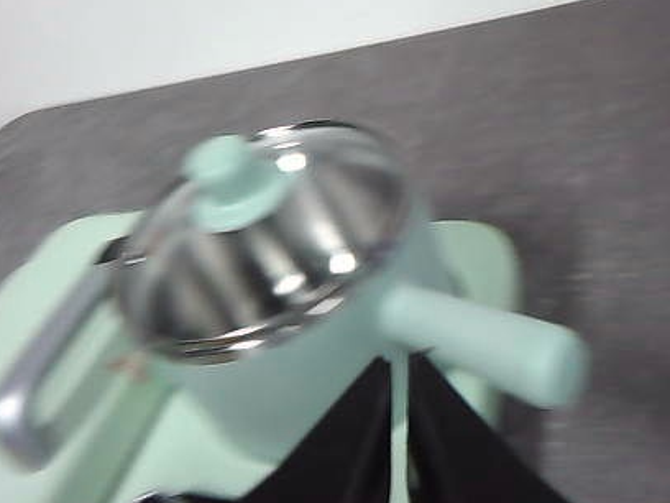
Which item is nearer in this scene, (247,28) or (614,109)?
(614,109)

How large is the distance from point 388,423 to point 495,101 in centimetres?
55.4

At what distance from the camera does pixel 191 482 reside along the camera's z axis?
382 mm

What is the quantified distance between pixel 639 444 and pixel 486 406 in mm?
78

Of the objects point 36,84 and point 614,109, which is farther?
point 36,84

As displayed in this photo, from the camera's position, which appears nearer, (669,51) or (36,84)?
(669,51)

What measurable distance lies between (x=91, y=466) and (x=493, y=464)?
1.117 ft

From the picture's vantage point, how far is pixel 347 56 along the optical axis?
0.81 metres

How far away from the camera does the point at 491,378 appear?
28.3cm

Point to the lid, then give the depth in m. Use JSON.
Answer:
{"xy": [270, 230], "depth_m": 0.340}

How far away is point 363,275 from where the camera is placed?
30.9 centimetres

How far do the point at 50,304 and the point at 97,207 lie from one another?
293 mm

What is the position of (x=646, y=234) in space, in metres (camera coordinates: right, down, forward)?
(0.192, -0.010, 0.446)

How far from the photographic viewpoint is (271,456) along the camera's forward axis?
1.191 feet

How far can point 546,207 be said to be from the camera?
500 millimetres

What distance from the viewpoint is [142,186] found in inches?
30.15

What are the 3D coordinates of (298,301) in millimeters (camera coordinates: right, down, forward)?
(-15, 20, 306)

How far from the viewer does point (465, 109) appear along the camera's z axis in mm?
634
